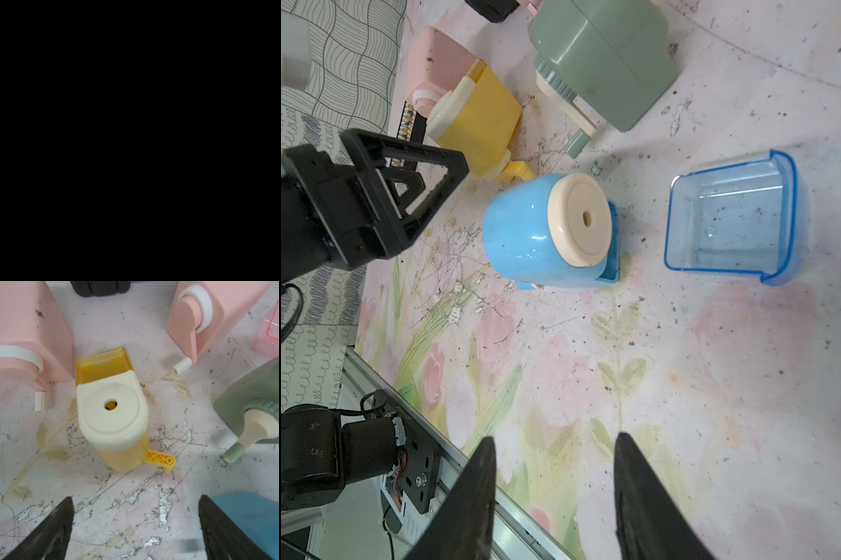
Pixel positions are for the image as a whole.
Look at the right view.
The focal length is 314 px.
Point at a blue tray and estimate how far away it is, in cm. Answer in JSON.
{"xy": [731, 223], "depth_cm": 17.8}
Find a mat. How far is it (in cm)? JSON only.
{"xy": [737, 387], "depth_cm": 16.6}
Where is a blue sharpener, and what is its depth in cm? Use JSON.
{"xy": [533, 232], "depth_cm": 16.9}
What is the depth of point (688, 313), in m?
0.188
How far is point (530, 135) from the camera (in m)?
0.313
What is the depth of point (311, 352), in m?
0.592
